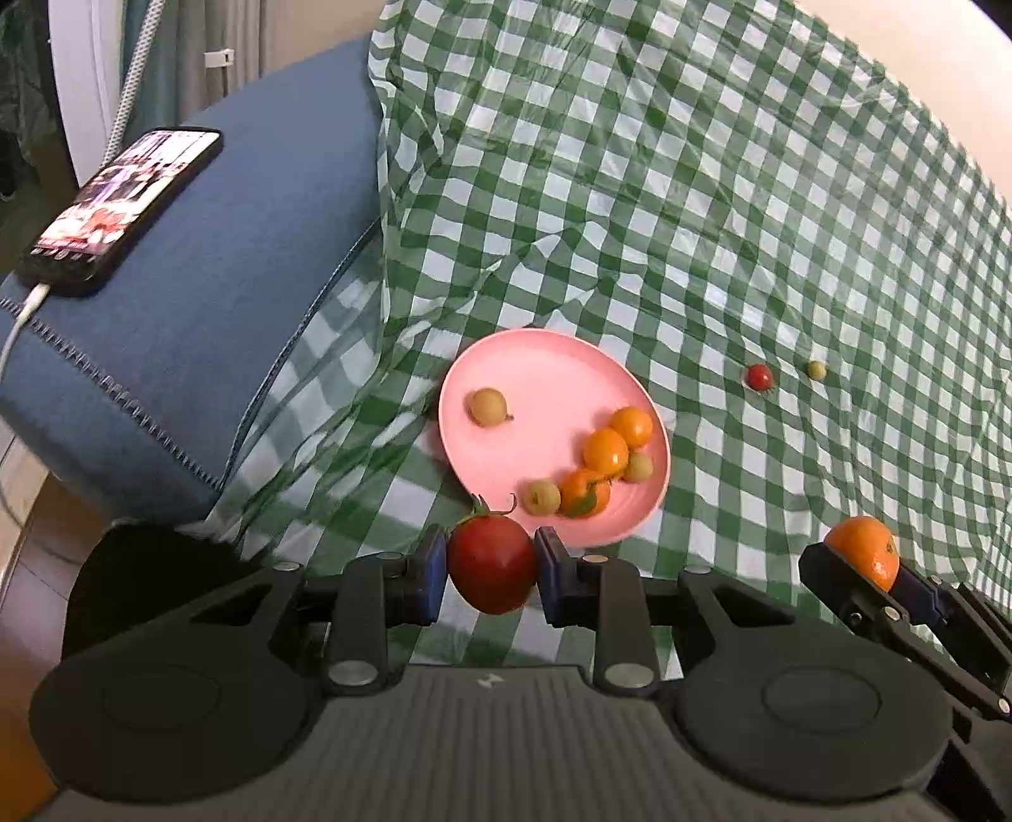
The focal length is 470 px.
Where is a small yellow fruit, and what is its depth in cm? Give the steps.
Pixel: (486, 406)
Edge pixels: (479, 389), (494, 426)
Size in pixels = √((494 − 479)² + (426 − 389)²) = 40 px
Real size ≈ 3.1 cm
Depth = focal length × real size / size in pixels = 470 × 3.1 / 40 = 36.4 cm
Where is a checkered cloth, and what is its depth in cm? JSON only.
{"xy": [701, 190], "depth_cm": 53.0}
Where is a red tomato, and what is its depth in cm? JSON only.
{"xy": [760, 375], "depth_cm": 48.6}
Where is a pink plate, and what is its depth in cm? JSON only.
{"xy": [560, 386], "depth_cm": 41.4}
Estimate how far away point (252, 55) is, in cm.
62.4
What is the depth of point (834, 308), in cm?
55.5
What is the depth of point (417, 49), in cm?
41.7
